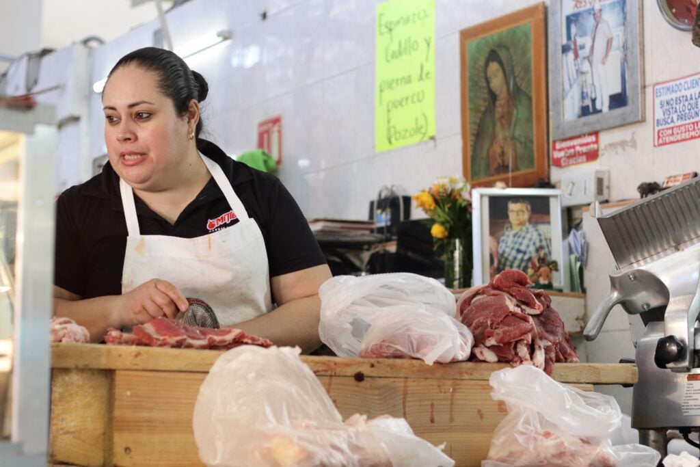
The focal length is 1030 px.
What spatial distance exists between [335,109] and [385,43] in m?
0.61

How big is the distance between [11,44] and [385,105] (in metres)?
4.98

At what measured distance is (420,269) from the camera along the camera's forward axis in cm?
552

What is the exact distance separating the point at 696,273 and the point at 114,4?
19.7 ft

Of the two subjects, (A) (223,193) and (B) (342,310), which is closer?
(B) (342,310)

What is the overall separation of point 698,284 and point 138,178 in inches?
64.4

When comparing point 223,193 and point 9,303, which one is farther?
point 223,193

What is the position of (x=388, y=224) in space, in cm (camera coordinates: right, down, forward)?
(22, -5, 591)

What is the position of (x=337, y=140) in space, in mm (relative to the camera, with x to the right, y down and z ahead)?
(-82, -601, 6680)

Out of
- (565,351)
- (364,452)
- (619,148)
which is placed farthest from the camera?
(619,148)

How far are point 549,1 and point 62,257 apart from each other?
10.2 feet

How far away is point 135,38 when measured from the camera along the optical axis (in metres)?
8.57

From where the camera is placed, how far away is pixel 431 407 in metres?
2.48

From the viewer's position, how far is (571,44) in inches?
201

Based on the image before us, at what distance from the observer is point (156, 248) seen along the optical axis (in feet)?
10.2

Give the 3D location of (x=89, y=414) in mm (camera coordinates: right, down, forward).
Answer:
(-520, 362, 2064)

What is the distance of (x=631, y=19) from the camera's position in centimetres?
481

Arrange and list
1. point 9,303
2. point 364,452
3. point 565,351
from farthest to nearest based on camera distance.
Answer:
point 565,351
point 9,303
point 364,452

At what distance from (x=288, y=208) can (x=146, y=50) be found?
658 millimetres

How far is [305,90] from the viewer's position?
7008 millimetres

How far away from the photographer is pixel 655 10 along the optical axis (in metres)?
4.73

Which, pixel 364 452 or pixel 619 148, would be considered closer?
pixel 364 452

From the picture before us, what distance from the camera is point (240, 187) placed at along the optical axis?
10.9 ft
